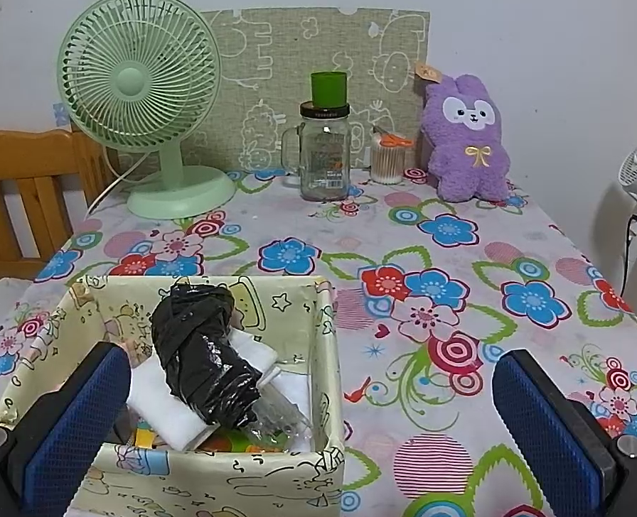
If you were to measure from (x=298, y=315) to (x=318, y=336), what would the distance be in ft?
0.180

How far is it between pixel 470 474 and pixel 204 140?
66.9 centimetres

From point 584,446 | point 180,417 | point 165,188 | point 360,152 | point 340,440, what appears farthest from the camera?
point 360,152

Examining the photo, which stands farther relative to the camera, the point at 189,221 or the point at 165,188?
the point at 165,188

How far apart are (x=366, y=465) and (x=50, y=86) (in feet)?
2.596

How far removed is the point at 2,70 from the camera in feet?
2.046

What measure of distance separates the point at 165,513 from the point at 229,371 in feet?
0.345

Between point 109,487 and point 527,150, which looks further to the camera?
point 527,150

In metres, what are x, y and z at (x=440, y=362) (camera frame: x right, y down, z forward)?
(0.108, 0.093, 0.371)

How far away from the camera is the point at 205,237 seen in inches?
22.23

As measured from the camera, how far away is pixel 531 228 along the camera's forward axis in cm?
58.0

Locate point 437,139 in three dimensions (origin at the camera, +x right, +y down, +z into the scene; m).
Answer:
(0.189, -0.185, 0.655)

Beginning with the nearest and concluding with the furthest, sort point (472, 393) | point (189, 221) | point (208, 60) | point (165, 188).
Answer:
point (472, 393) → point (208, 60) → point (189, 221) → point (165, 188)

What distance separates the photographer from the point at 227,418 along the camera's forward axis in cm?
21.5

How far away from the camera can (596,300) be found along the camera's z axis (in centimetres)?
43.1

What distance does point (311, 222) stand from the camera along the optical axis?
0.597m

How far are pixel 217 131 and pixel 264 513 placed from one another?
0.650 metres

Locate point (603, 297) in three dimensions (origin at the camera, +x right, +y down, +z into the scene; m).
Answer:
(0.334, 0.053, 0.434)

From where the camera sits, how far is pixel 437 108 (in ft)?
2.143

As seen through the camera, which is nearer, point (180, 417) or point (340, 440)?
point (340, 440)

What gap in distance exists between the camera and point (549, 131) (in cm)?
74.7

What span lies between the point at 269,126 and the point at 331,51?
6.67 inches

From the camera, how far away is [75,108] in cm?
48.6
